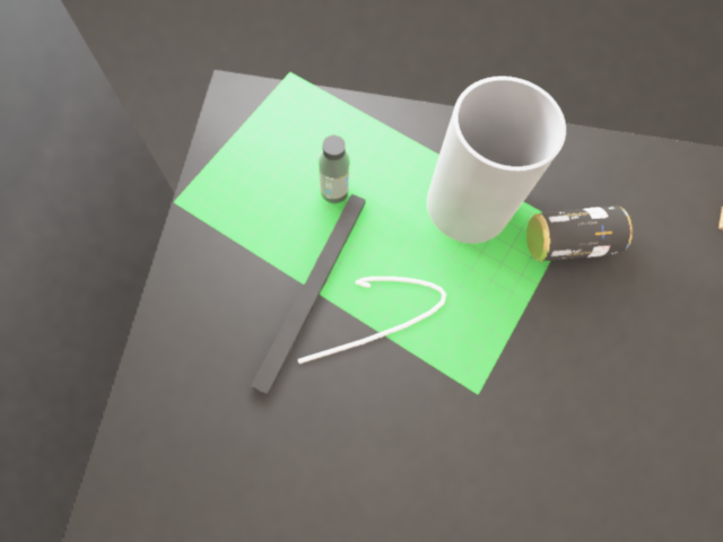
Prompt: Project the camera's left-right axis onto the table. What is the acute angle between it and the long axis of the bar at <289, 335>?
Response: 66 deg

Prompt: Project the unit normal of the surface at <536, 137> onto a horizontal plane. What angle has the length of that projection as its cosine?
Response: 0 deg

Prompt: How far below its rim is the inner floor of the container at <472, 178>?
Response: 19.1 centimeters

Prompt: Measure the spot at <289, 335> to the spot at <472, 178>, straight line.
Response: 29.7 centimeters

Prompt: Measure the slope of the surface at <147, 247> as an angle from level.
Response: 90 deg

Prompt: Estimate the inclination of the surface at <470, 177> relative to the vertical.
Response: 0 deg

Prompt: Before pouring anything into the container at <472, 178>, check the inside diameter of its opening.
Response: 11.8 centimeters

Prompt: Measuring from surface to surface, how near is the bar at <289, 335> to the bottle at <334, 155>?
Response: 0.6 centimeters

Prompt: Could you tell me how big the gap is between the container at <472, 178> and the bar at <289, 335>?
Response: 8.9 centimeters

